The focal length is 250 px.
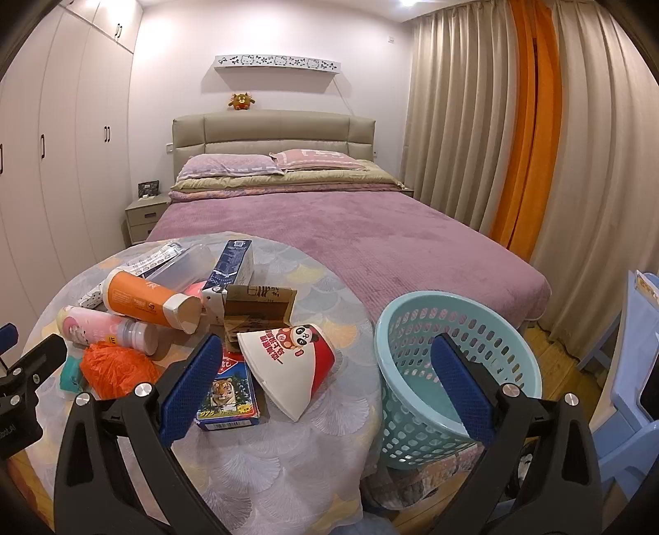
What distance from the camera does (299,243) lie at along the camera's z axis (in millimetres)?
934

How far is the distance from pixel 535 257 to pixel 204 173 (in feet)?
7.536

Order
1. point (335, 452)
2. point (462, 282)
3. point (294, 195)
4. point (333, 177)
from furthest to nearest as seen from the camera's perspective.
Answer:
1. point (333, 177)
2. point (294, 195)
3. point (462, 282)
4. point (335, 452)

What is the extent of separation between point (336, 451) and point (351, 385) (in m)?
0.074

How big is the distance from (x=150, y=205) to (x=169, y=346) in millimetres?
1985

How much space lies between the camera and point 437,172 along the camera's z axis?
81.62 inches

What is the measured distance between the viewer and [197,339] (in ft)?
0.867

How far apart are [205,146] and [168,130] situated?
48.4 centimetres

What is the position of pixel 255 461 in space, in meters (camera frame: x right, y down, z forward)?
(-0.061, 0.161, 0.158)

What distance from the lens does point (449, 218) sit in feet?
4.670

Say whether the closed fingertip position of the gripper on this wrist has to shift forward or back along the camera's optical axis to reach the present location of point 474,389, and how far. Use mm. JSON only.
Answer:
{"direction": "back", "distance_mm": 61}

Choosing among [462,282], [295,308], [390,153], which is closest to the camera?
[295,308]

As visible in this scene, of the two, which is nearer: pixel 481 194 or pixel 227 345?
pixel 227 345

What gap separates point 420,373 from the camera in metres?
0.460

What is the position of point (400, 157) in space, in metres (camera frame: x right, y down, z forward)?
(0.800, -1.236, 2.598)

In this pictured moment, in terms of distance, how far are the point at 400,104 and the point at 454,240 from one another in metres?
2.057

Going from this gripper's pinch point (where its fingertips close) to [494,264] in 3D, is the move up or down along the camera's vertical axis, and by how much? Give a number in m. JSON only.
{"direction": "up", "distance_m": 0.047}

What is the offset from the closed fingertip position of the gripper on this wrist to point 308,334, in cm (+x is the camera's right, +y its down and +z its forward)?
(-2.0, 2.6, 9.9)

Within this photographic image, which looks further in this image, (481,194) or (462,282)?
(481,194)

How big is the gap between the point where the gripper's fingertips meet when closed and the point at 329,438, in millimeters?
126

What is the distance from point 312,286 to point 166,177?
2310 millimetres

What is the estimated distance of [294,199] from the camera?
146.4 cm

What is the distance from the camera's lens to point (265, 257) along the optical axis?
1.415ft

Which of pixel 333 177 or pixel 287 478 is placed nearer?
pixel 287 478

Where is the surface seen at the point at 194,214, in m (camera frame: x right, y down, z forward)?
(-0.707, -0.279, 1.181)

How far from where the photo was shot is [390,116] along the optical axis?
234.2 cm

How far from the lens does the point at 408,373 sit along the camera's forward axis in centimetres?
46.2
